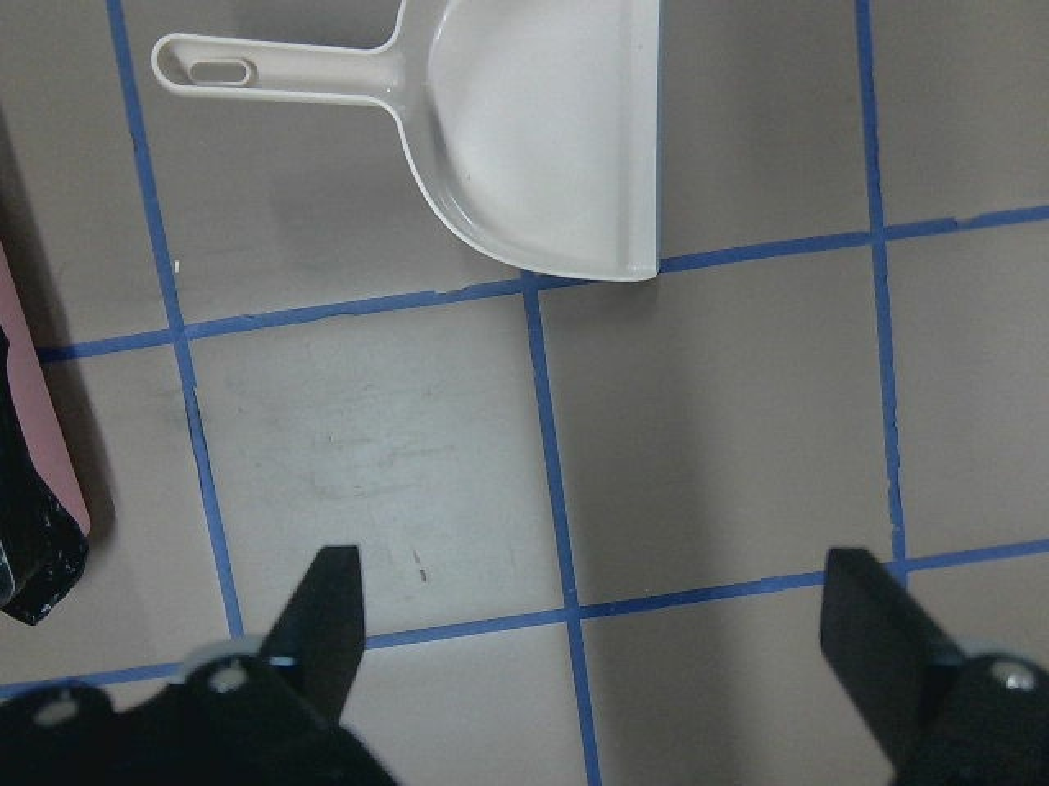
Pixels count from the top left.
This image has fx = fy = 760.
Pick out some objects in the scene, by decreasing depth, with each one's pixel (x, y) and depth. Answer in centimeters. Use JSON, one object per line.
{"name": "white plastic dustpan", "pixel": [528, 128], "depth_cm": 49.6}
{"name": "pink and black object", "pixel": [45, 524], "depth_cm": 44.2}

